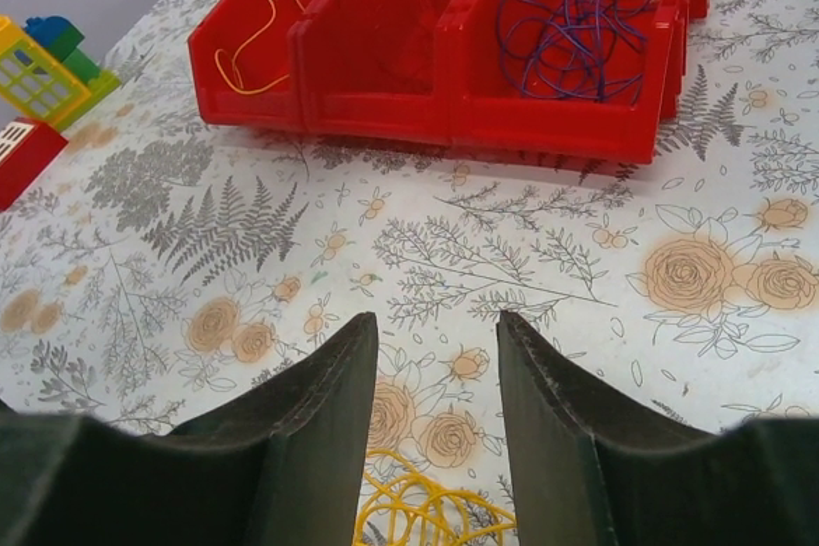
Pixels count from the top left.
- L/R offset to the red tray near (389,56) from the tips? Give it in metres.
= left by 0.041
- What forward distance along the tool axis separates the fingertips from the red tray? Give it in metres. Just the number.
= 0.322
